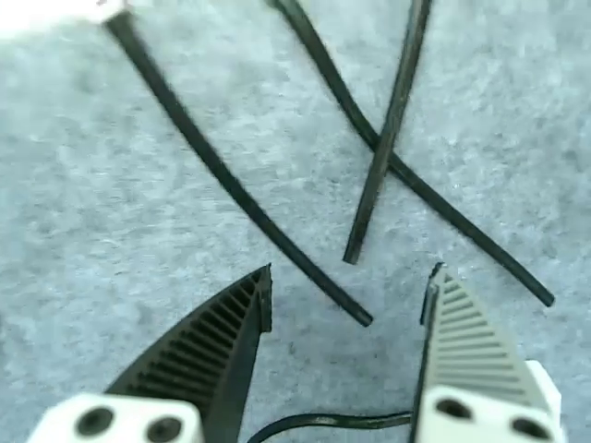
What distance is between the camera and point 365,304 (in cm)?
16.1

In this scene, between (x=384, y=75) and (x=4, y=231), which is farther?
(x=4, y=231)

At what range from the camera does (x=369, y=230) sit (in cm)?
14.5

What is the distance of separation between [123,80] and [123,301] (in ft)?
0.274

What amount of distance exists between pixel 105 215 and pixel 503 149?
0.431 feet

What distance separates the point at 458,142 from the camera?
0.129 meters

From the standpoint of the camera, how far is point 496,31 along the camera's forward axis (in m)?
0.113

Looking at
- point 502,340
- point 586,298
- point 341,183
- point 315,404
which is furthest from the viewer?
point 315,404

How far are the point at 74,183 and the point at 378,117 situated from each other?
9.9cm

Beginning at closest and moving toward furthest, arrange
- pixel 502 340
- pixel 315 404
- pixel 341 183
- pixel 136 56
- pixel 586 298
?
1. pixel 502 340
2. pixel 136 56
3. pixel 341 183
4. pixel 586 298
5. pixel 315 404

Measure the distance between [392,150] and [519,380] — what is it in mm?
72

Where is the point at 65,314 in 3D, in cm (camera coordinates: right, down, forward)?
(-9.0, 3.6, 16.4)

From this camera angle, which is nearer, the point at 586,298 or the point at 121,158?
the point at 121,158

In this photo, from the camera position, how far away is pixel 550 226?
0.471 ft

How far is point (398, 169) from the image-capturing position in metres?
0.131

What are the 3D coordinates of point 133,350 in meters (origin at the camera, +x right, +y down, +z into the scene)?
(-0.067, 0.053, 0.173)

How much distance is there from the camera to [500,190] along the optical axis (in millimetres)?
137

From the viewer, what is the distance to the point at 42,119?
0.413 feet

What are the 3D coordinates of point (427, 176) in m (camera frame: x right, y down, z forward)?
(0.042, -0.015, 0.135)

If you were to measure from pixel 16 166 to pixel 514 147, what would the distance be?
0.157 metres

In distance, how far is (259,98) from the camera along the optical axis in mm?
122

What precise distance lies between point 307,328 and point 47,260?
0.329ft

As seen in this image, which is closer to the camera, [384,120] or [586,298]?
[384,120]
